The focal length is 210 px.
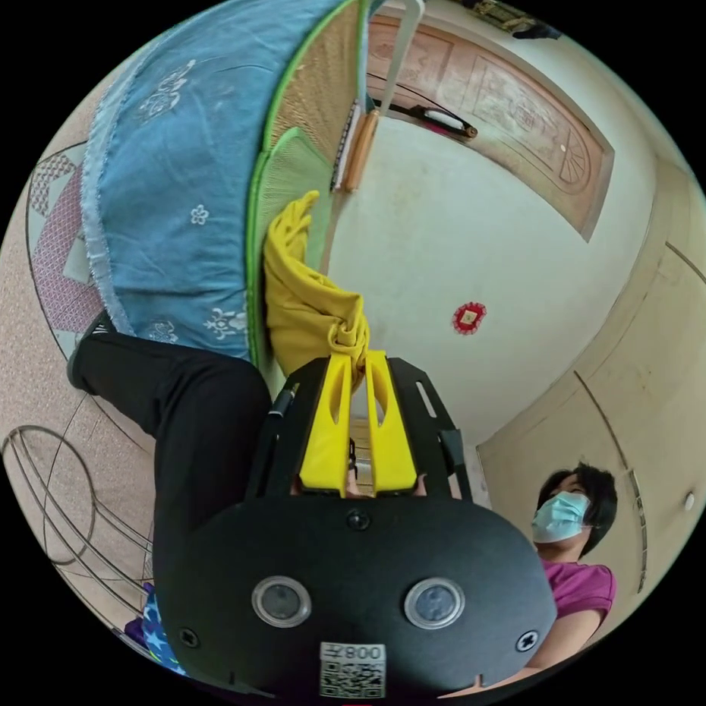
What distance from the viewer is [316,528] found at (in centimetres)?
4.3

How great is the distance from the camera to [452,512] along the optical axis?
4.4 centimetres

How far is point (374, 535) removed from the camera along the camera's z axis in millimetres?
42

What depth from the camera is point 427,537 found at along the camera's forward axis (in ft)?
0.131

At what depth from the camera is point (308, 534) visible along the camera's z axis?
4.2 cm
